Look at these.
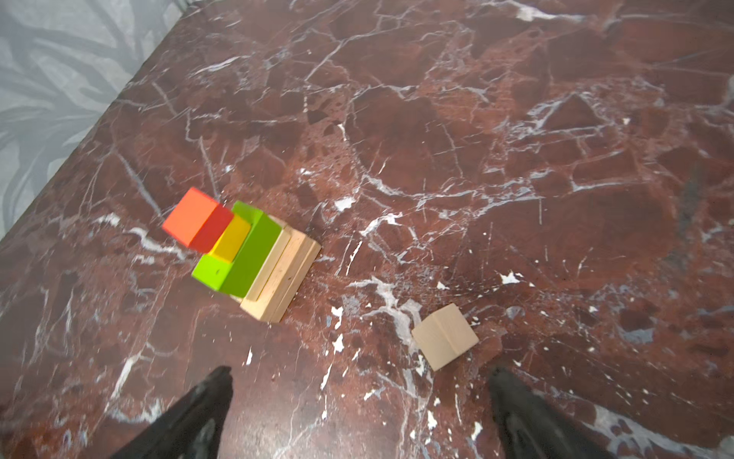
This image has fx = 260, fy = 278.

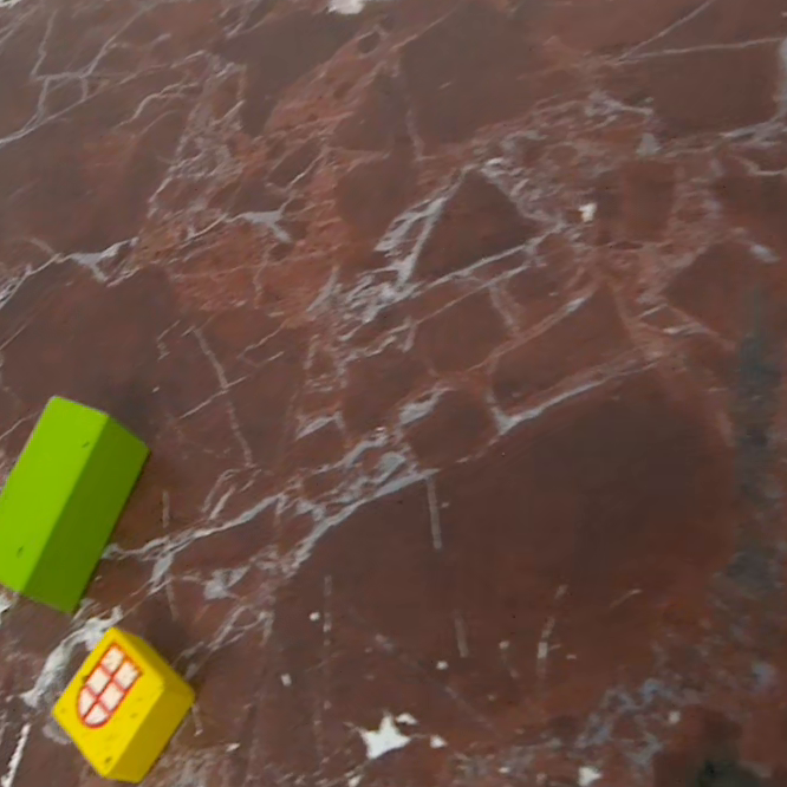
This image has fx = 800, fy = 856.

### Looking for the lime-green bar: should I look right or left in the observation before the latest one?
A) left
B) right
A

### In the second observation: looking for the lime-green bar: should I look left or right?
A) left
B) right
A

